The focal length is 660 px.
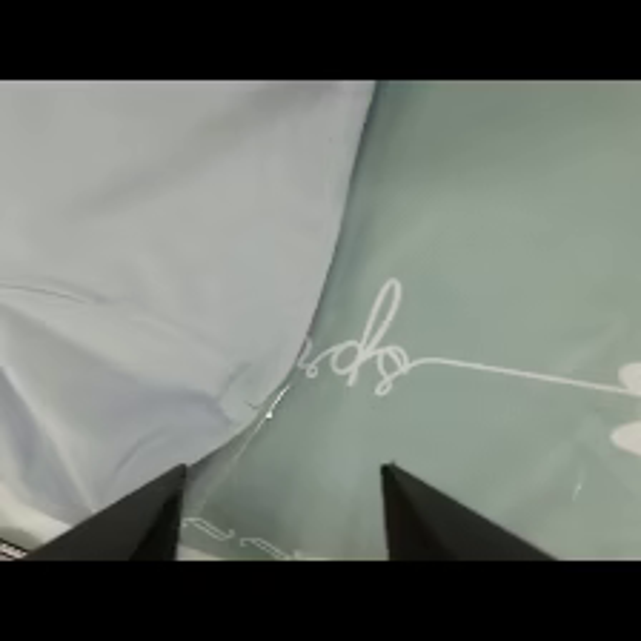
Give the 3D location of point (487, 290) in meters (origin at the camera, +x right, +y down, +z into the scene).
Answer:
(0.066, -0.021, 0.207)

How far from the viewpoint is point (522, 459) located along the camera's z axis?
0.231 meters

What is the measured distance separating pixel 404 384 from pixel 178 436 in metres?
0.105

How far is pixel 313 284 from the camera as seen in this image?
23.4cm

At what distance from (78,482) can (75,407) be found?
3.9 centimetres

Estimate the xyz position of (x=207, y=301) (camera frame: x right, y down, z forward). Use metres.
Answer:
(-0.028, -0.021, 0.256)

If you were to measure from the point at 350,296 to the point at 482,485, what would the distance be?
0.284ft

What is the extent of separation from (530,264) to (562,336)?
0.025 metres

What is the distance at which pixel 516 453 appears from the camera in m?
0.231

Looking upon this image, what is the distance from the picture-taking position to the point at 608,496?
0.223 meters

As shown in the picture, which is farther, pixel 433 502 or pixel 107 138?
pixel 107 138

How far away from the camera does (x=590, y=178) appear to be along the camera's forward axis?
0.178 metres

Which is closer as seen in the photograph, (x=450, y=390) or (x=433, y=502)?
(x=433, y=502)

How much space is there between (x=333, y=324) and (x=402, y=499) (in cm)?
8.4

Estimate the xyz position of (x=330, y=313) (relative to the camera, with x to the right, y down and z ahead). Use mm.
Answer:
(19, -16, 238)

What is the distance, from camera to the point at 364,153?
0.670 feet

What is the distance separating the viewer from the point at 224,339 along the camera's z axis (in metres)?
0.259

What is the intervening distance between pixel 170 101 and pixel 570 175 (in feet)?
0.434

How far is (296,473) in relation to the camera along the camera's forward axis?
282mm

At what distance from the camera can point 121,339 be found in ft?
0.916

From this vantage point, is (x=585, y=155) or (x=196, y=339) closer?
(x=585, y=155)
